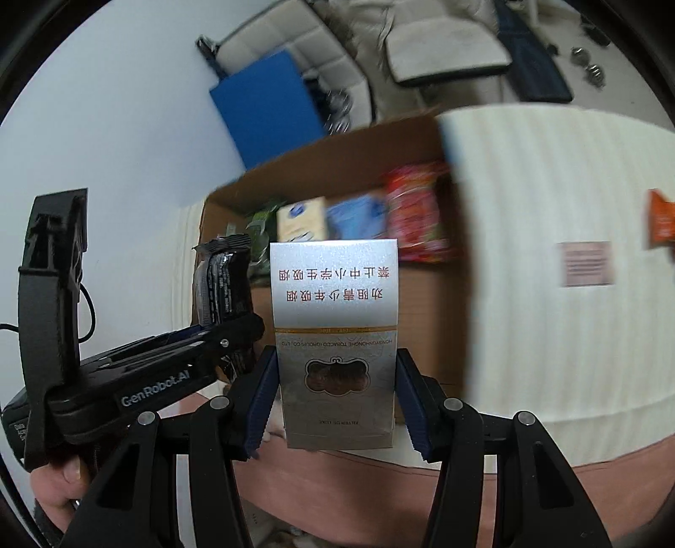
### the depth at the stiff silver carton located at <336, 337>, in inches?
Roughly 4.5 inches

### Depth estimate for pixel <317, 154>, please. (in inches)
Roughly 9.9 inches

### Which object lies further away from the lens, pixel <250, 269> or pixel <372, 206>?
Pixel <250, 269>

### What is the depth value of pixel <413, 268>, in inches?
Roughly 11.0 inches

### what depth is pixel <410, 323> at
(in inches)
Roughly 10.9 inches

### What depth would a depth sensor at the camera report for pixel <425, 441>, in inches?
Roughly 2.6 inches

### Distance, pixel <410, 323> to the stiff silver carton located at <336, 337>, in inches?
Roughly 7.2 inches

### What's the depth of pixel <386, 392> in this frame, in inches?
Roughly 4.5 inches

